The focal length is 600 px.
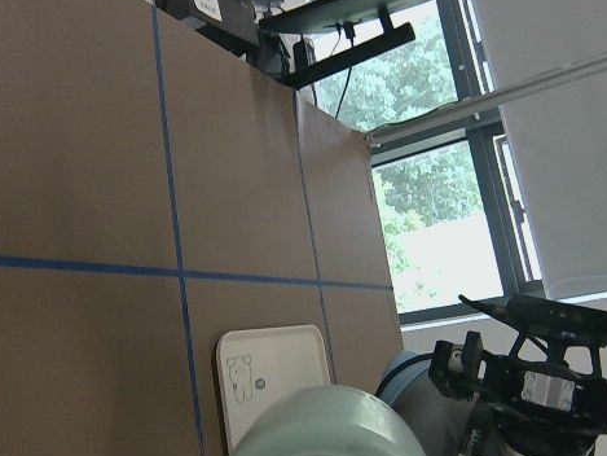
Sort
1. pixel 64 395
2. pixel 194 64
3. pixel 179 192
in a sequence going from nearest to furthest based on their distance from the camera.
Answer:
1. pixel 64 395
2. pixel 179 192
3. pixel 194 64

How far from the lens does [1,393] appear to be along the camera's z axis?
0.53 metres

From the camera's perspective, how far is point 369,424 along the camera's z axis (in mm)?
177

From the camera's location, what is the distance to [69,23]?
0.73 metres

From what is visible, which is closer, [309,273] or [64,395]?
[64,395]

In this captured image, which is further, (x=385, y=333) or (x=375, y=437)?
(x=385, y=333)

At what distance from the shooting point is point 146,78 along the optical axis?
836mm

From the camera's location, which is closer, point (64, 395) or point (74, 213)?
point (64, 395)

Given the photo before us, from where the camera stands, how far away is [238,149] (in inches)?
39.73

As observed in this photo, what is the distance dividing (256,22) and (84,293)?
739 millimetres

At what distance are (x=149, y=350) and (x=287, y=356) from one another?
1.041 ft

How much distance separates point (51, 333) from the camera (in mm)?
591

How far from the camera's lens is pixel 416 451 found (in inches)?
7.42

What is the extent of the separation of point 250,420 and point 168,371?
0.18 m

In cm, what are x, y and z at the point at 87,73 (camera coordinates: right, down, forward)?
(-26.6, -19.0, 73.3)

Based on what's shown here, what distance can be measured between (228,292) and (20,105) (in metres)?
0.39

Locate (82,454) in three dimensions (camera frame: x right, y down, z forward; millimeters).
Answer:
(-220, 225, 586)

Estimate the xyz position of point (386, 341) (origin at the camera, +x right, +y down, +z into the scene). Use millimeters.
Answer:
(189, 259, 1377)

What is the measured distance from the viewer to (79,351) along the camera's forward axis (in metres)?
0.62

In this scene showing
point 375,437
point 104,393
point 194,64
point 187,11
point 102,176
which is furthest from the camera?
point 187,11

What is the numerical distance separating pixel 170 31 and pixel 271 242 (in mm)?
374

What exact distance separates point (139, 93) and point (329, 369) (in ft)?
1.93

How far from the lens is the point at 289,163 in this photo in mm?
1165
